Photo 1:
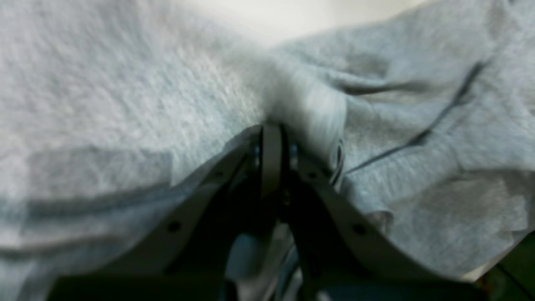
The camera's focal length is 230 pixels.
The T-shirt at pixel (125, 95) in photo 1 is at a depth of 9.7 cm.
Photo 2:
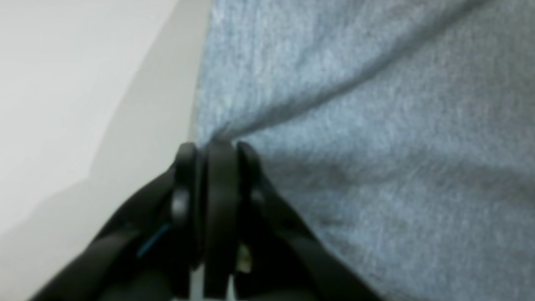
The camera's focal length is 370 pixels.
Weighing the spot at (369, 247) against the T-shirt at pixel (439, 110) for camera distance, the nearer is the spot at (369, 247).
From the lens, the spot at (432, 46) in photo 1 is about 14.5 cm away.
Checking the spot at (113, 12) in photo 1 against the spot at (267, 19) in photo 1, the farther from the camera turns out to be the spot at (267, 19) in photo 1.
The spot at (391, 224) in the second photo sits 17.6 cm from the camera.
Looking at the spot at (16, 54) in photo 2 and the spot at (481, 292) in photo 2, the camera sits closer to the spot at (16, 54) in photo 2.
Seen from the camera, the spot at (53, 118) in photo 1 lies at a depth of 8.9 cm.
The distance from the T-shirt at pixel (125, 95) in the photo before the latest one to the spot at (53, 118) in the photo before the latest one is 2.8 cm.
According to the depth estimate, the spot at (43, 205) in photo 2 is 12.4 cm from the camera.
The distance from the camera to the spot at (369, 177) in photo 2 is 17.3 cm.
